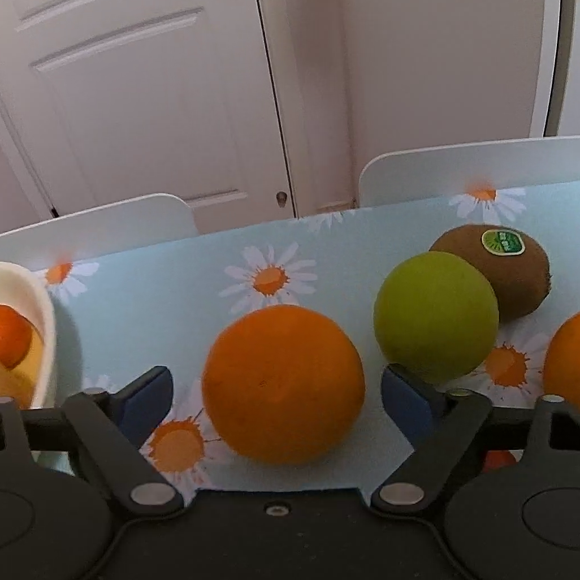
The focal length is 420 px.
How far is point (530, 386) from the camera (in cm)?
16.5
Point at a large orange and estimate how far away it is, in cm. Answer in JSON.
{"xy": [281, 381], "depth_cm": 13.8}
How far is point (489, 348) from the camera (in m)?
0.155
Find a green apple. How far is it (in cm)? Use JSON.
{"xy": [435, 307], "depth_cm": 15.0}
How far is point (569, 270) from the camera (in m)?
0.205
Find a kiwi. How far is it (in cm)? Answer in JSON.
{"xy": [520, 279], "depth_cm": 17.0}
